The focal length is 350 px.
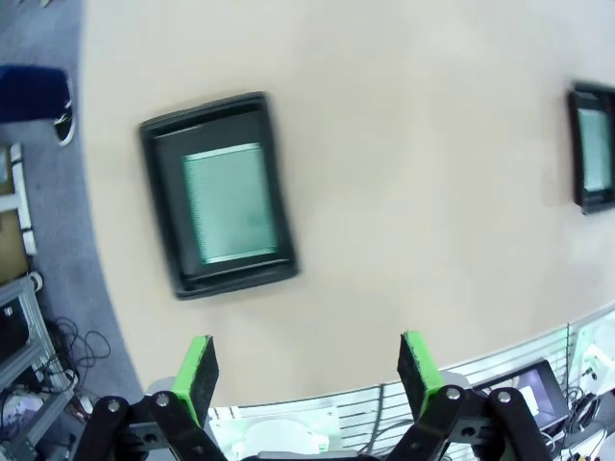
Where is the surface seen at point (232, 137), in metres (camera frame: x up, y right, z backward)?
(0.101, -0.079, -0.345)

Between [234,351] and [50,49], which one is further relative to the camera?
[50,49]

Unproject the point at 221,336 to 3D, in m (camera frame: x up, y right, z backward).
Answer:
(-0.122, -0.103, -0.392)

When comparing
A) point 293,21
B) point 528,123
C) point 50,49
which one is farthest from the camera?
point 50,49

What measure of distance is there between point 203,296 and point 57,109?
118.6 centimetres

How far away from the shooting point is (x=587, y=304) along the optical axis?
1.416 ft

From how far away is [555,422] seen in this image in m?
0.498

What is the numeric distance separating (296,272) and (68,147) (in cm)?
129.0

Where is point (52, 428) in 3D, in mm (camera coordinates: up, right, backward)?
(-1140, -1497, -1377)

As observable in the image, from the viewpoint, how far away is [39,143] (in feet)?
3.638

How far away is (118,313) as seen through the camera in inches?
14.87

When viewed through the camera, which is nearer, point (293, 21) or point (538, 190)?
point (293, 21)

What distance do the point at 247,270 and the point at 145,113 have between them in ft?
0.681

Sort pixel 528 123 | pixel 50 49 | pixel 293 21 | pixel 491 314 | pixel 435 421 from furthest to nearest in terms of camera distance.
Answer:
pixel 50 49 → pixel 491 314 → pixel 528 123 → pixel 293 21 → pixel 435 421

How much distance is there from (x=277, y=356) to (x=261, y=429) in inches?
9.98

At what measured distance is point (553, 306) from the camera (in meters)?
0.424

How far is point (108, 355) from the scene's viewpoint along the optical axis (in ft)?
4.333

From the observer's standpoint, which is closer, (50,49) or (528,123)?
(528,123)

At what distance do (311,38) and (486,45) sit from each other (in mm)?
218

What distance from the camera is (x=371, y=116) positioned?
0.353 m

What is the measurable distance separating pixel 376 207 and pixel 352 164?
0.178ft

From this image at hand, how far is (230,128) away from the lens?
343 millimetres

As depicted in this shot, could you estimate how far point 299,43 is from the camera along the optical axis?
1.089 ft
